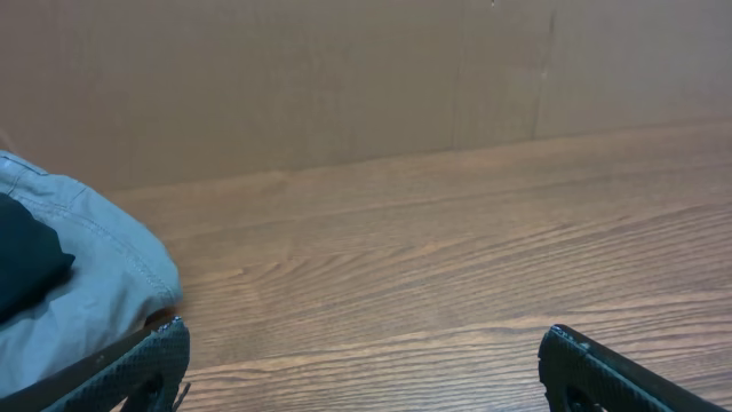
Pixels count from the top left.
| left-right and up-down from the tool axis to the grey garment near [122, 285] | 19.3 cm left, then 11.1 cm down |
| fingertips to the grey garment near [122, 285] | 27.5 cm |
